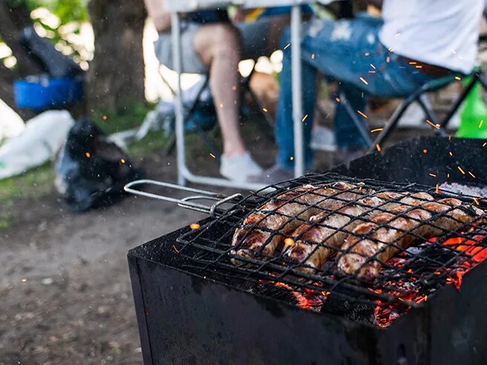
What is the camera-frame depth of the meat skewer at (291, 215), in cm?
150.5
